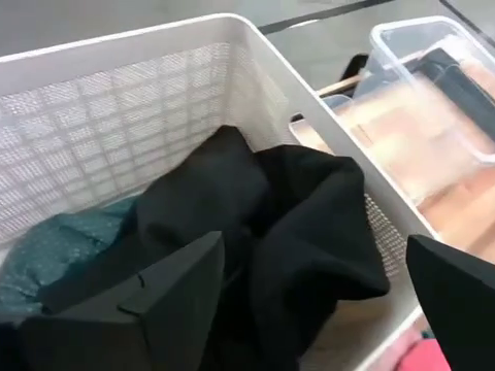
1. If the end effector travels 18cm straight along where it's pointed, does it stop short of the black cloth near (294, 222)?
No
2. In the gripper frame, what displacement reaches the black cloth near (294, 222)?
0.5cm to the left, then 5.3cm down, then 13.1cm forward
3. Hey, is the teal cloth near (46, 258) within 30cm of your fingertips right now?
No
